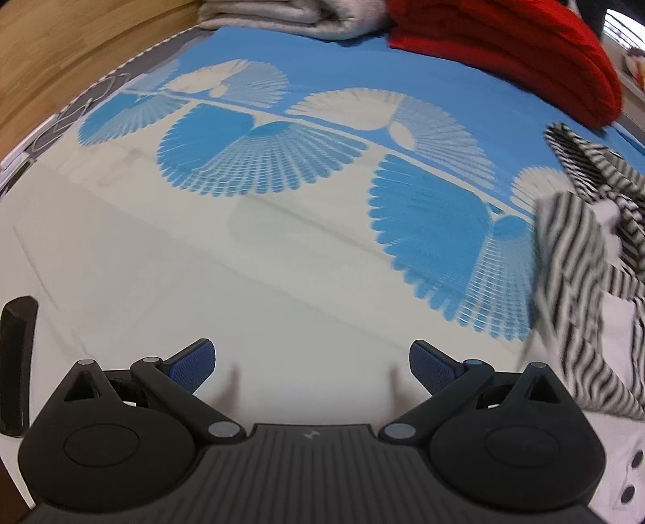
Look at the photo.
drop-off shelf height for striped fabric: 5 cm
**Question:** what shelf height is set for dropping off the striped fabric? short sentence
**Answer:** The drop-off shelf height is set to 5 cm.

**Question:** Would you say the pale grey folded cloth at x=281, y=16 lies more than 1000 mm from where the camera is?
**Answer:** No.

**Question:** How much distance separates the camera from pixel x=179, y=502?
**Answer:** Around 36 mm.

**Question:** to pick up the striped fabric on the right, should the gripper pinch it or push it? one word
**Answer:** Pinch

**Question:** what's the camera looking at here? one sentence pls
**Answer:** A robot gripper is over a bed with a patterned sheet, with folded bedding at the far end and rumpled fabric on the right.

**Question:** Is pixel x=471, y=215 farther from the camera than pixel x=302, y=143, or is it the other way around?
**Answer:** Pixel x=302, y=143.

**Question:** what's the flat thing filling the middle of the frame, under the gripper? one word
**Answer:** Bed

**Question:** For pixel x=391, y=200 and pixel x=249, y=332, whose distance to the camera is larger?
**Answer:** Pixel x=391, y=200.

